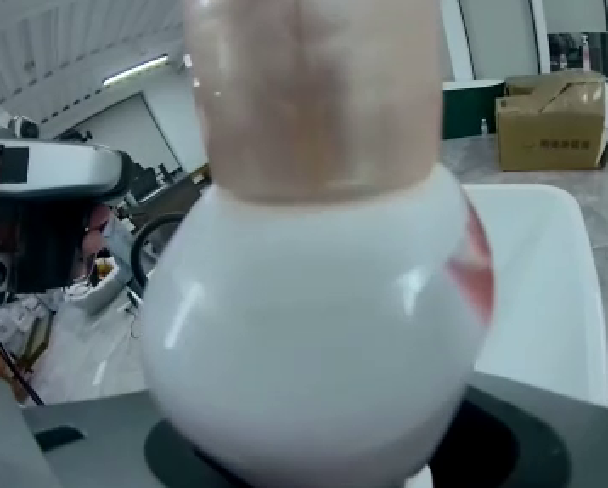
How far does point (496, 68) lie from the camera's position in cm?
215.4

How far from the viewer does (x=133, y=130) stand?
17.064 ft

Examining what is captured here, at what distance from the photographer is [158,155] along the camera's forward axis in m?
5.625

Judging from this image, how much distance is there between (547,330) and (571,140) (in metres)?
1.684

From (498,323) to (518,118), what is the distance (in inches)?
60.55

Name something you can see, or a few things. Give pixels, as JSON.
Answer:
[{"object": "pale pink cap", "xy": [309, 24]}]

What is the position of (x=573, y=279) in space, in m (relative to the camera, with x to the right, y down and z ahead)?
(0.489, 0.071, 0.314)

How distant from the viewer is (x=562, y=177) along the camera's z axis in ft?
3.867

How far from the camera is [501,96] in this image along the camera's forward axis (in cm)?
185.0

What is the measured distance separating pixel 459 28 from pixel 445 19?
18.9cm

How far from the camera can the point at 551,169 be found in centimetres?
127.0

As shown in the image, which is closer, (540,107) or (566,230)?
(566,230)

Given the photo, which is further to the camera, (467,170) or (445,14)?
(445,14)

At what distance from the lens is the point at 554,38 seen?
1.450 m

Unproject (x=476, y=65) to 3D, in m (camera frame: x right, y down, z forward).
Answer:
(2.012, -2.225, 2.296)

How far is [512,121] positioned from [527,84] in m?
0.817

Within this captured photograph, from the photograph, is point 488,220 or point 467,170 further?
point 467,170

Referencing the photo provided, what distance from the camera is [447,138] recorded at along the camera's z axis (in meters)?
2.432
